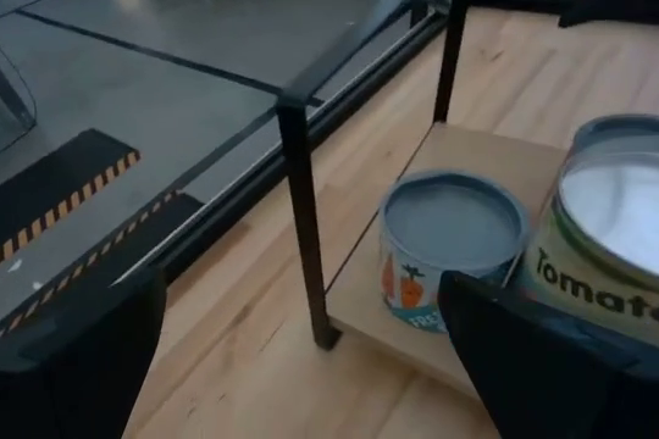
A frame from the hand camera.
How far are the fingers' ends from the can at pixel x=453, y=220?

11.4 cm.

